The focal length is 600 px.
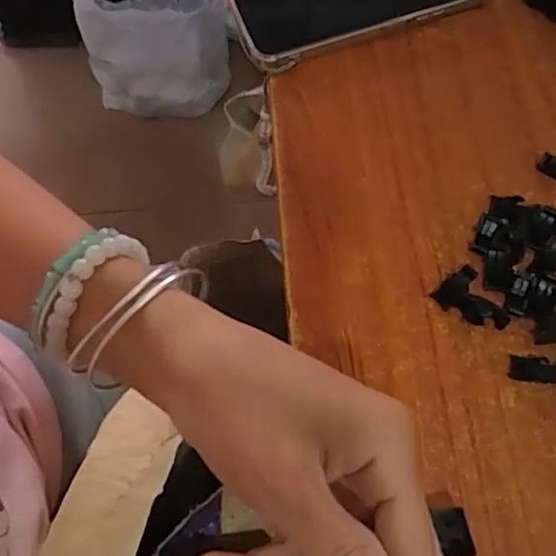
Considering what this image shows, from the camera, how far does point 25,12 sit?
1.055m

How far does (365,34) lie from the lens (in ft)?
1.189

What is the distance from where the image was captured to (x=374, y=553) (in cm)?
17.3

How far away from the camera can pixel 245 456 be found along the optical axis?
0.592 ft

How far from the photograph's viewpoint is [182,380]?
197 mm

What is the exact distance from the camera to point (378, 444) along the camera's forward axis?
187 mm

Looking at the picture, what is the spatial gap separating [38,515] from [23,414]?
0.077 metres

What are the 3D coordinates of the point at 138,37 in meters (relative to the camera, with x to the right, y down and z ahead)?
(-0.219, -0.379, 0.938)

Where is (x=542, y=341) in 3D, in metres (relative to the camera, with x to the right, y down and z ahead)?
(0.134, 0.032, 0.302)

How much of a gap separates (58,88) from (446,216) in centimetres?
99.8

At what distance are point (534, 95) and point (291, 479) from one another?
0.931 feet

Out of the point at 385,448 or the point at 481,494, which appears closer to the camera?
the point at 385,448

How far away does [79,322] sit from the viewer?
0.761 feet

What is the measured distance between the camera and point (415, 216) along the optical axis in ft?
1.077

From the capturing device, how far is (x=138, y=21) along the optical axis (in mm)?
925

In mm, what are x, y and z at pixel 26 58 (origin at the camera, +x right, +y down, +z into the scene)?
(-470, -412, 1130)

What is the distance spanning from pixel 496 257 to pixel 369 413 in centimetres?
16.2

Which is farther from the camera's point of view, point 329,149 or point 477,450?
point 329,149

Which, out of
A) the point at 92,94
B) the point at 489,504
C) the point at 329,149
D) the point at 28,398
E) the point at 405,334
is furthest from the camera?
the point at 92,94

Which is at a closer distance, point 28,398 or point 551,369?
point 551,369

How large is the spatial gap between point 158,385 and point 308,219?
15.1 cm

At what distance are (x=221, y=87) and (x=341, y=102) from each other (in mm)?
723

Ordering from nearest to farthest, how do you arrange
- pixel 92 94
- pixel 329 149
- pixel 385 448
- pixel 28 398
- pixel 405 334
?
pixel 385 448 → pixel 405 334 → pixel 329 149 → pixel 28 398 → pixel 92 94
